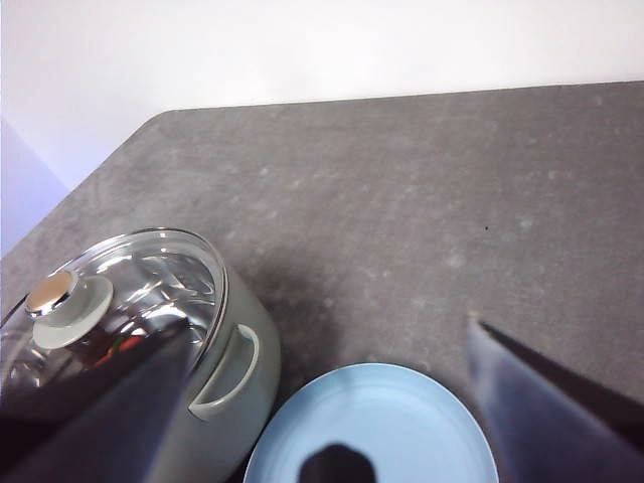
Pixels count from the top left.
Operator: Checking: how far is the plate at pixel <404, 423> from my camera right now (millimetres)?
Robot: 390 millimetres
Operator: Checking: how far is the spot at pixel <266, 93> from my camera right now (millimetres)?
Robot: 893 millimetres
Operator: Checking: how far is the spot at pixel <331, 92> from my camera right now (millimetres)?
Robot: 827 millimetres
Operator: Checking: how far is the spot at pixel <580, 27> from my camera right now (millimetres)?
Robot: 588 millimetres
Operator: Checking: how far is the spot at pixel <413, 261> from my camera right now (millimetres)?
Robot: 513 millimetres
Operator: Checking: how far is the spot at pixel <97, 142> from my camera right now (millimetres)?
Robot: 1267 millimetres
